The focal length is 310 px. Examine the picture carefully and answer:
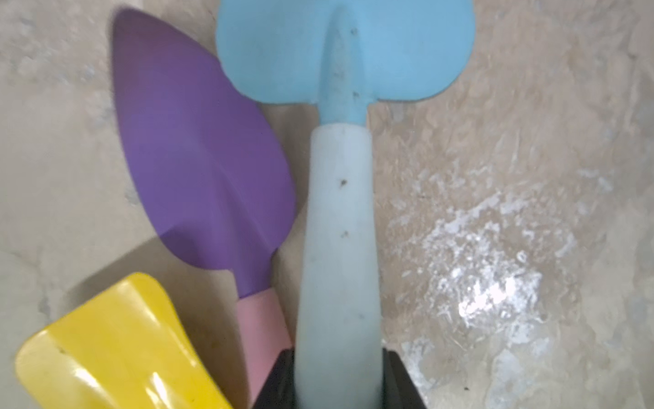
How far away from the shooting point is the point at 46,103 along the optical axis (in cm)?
15.7

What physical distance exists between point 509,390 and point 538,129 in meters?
0.10

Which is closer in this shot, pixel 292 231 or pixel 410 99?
pixel 410 99

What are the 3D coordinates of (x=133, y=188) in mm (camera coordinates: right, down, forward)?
(-92, -7, 150)

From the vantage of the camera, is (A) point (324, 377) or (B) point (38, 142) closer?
(A) point (324, 377)

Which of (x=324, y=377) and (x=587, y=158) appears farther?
(x=587, y=158)

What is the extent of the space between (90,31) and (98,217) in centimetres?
8.5

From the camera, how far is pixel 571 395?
0.12 meters

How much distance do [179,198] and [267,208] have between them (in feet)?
0.13

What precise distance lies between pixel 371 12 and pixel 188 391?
0.541 feet

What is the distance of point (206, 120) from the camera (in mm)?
131

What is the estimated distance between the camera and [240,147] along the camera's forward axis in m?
0.13

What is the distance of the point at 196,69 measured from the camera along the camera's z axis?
0.418 ft

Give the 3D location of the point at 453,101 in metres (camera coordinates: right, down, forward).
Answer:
(0.054, -0.040, 0.127)

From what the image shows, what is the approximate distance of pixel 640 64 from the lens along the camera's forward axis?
11.6cm

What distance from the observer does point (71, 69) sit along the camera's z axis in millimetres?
155

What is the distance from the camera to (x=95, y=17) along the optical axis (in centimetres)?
15.3

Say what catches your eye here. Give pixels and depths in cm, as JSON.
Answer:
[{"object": "yellow shovel", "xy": [123, 365], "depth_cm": 14.0}, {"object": "light-blue shovel", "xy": [346, 19], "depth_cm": 10.5}, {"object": "purple shovel", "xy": [198, 151], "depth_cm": 13.4}]
